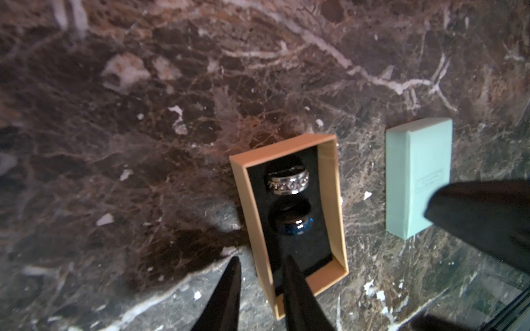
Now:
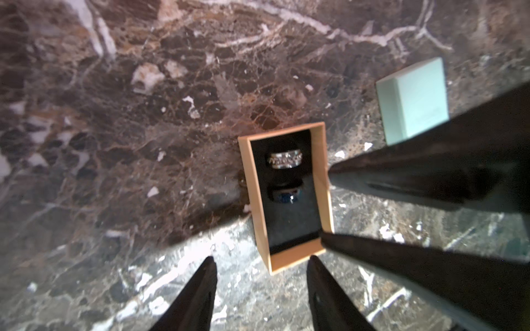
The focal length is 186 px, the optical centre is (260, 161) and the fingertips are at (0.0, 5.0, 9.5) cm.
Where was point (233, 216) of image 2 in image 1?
[207, 260]
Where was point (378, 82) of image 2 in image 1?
[389, 130]
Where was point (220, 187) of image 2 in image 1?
[196, 223]
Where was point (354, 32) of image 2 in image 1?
[373, 73]
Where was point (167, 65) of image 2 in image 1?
[156, 62]
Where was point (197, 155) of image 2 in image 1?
[175, 180]
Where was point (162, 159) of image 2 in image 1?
[126, 179]
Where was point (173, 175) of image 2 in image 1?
[138, 201]
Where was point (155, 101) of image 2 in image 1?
[130, 104]
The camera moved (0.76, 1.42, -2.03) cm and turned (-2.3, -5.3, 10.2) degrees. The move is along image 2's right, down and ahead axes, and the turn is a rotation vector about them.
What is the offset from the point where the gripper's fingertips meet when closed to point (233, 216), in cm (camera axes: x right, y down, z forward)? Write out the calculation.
Same point in image 1: (207, 260)
Lens distortion: small
With the camera's turn undone = (207, 260) rotated by (2.3, 5.3, -10.2) degrees = (243, 255)
Shift in y = 255 - 216 = 39 px
Pixels from centre = 255 - 161 = 94 px
Depth = (focal length × move down - pixels from centre × move ahead) / shift = (186 × 1.42 - 94 × (-2.03)) / 39 = (264.12 - (-190.82)) / 39 = 454.94 / 39 = 11.7 cm
Right of the camera ≈ -1.7 cm
Down from the camera ≈ 3.3 cm
From the fingertips = (right, down, depth) - fingertips = (-1.7, 3.3, 11.7) - (0.0, 5.0, 9.5) = (-1.7, -1.7, 2.2) cm
Is that point where the fingertips would close? no
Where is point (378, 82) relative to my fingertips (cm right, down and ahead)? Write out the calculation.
Same point in image 1: (389, 130)
Lens distortion: small
With the camera's turn undone = (389, 130) rotated by (2.3, 5.3, -10.2) degrees = (409, 94)
Shift in x = 409 - 378 = 31 px
Pixels from centre = 409 - 260 = 149 px
Depth = (focal length × move right - pixels from centre × move ahead) / shift = (186 × 0.76 - 149 × (-2.03)) / 31 = (141.36 - (-302.47)) / 31 = 443.83 / 31 = 14.3 cm
Right of the camera ≈ 9.2 cm
Down from the camera ≈ -5.7 cm
From the fingertips = (right, down, depth) - fingertips = (9.2, -5.7, 14.3) - (0.0, 5.0, 9.5) = (9.2, -10.7, 4.8) cm
Is that point where the fingertips would close? no
